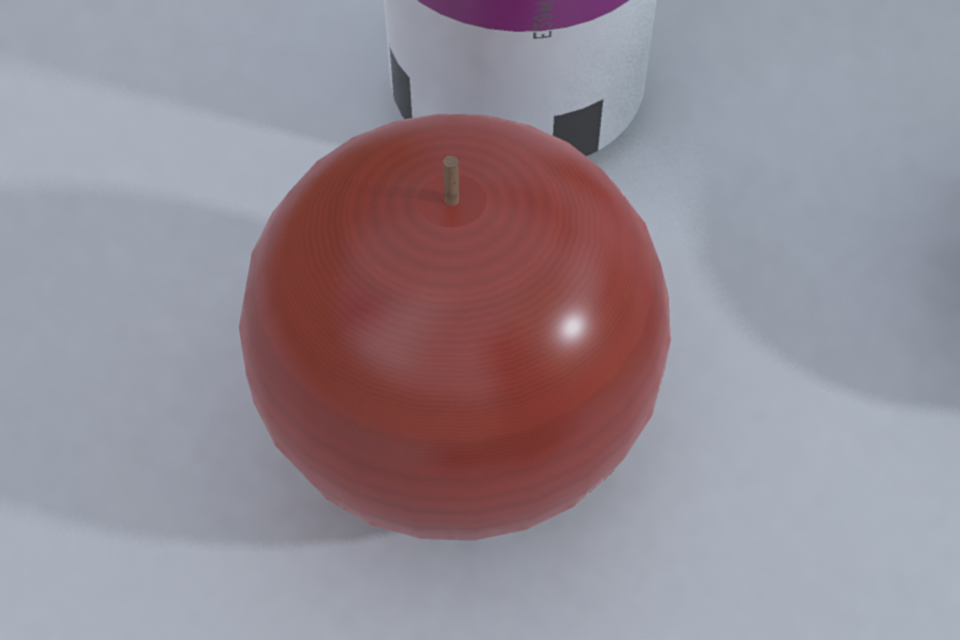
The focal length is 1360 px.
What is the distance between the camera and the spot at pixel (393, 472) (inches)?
9.3 inches
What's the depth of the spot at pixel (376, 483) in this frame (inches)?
9.5 inches
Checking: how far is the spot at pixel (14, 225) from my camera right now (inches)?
13.1 inches
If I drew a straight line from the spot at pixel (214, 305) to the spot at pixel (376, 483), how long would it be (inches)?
3.8 inches
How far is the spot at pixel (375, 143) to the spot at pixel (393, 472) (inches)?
2.4 inches
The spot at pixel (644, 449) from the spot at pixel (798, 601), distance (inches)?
1.8 inches
